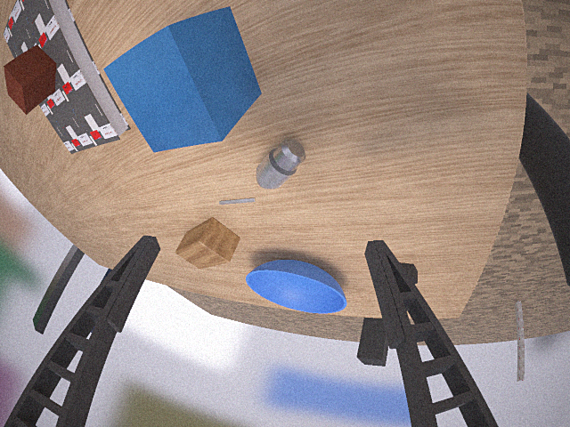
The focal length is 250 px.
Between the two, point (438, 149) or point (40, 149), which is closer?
point (438, 149)

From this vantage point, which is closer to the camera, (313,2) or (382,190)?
(313,2)

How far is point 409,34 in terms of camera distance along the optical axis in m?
0.080

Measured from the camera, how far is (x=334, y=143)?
0.461ft

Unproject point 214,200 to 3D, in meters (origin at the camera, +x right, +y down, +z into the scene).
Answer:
(-0.065, -0.012, 0.222)

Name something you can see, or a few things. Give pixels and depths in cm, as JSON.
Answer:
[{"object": "plug", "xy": [280, 165], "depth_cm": 14.1}, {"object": "book", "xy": [76, 77], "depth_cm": 12.2}, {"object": "bowl", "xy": [297, 286], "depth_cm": 30.9}, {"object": "cube", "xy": [39, 84], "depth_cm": 10.9}, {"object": "block", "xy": [187, 81], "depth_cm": 7.9}]

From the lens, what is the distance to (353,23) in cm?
8.5

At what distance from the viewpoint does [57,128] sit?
0.177m

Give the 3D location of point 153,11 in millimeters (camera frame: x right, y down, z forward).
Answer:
(-74, -114, 94)

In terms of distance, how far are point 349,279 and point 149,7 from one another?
300 millimetres

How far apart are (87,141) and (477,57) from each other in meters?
0.296

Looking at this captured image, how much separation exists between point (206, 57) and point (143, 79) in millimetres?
28

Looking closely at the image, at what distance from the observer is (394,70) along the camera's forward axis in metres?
0.096

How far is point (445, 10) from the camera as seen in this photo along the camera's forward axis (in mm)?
65

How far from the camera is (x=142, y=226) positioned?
330 mm

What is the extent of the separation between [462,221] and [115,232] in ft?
1.739

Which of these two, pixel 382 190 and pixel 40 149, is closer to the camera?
pixel 382 190

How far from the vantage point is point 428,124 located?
0.111 m
